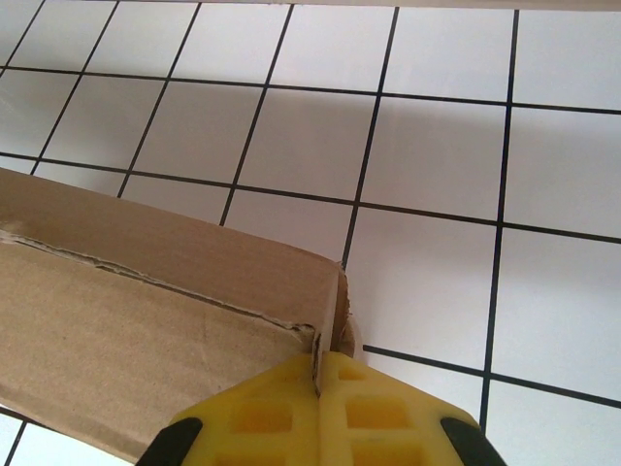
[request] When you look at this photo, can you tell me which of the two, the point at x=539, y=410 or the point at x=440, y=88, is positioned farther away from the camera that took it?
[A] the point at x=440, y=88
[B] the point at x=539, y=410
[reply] [A]
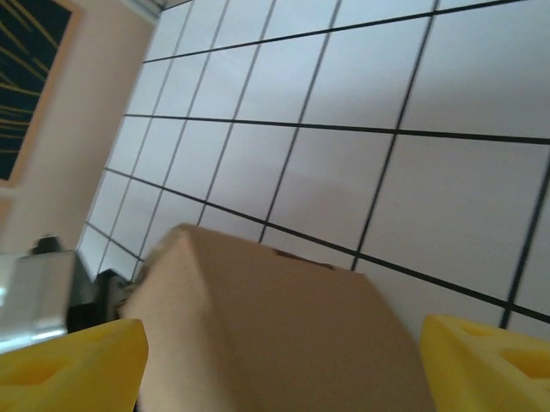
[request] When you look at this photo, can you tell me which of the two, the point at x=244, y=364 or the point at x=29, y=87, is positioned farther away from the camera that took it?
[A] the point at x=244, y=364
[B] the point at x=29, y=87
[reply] [B]
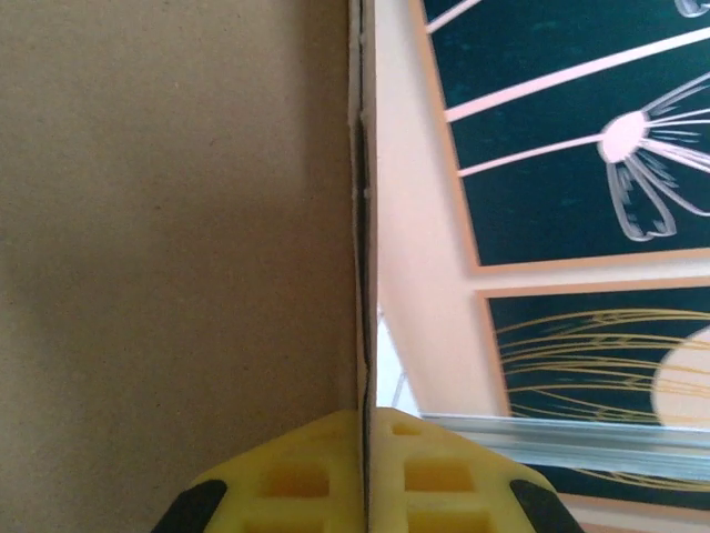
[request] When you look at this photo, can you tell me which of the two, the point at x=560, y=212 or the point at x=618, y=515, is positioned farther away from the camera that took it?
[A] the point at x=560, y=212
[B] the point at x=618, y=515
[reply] [B]
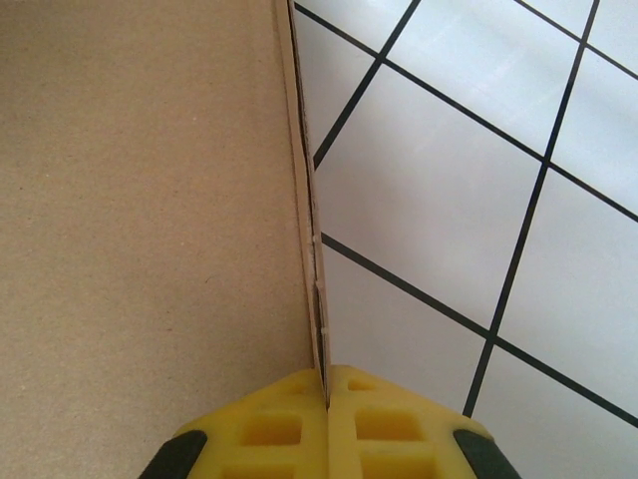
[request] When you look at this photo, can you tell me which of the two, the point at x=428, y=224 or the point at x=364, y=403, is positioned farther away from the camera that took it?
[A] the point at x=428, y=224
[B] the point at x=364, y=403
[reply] [A]
